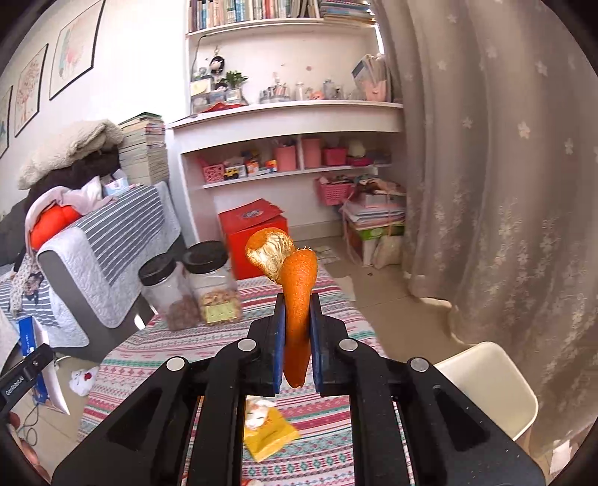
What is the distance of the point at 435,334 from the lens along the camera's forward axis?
2.122ft

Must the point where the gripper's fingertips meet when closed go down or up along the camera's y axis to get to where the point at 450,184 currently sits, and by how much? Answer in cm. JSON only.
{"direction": "up", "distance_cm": 22.0}

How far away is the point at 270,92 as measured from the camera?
3.006 feet

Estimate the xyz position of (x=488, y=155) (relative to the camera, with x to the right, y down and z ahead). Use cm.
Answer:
(45.9, -21.5, 39.1)

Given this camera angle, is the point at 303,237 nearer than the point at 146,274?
No

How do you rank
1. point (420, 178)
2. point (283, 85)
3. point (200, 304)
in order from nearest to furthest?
point (200, 304) < point (420, 178) < point (283, 85)

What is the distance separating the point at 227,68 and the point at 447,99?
1031 millimetres

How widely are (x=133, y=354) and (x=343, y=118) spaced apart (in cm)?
95.6

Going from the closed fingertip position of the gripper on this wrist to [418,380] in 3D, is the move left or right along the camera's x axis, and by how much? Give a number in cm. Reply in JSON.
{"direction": "right", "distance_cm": 3.5}

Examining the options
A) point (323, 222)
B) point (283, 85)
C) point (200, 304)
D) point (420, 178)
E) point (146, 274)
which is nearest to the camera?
point (146, 274)

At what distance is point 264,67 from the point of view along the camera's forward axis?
935mm

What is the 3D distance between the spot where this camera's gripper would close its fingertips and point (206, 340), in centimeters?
38.1

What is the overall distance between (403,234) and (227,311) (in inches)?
31.78

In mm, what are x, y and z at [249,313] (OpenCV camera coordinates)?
(-112, 154, 492)

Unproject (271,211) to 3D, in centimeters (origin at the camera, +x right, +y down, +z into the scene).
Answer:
(-12.4, -14.0, 99.5)

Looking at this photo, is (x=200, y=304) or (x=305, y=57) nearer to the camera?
(x=200, y=304)

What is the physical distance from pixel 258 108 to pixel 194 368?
754 mm

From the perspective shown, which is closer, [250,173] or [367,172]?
[250,173]

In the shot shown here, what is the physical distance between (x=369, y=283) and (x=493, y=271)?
57.4cm

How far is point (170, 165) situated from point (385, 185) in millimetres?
1075

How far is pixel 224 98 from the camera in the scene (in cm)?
87.4

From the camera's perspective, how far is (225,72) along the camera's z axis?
0.901 metres

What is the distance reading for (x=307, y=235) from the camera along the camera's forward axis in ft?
4.503

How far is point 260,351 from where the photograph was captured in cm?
7.4

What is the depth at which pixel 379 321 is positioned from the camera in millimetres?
758

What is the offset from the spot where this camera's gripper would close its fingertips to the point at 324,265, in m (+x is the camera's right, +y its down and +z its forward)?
(0.121, 0.068, 1.000)

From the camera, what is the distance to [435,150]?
1.924ft
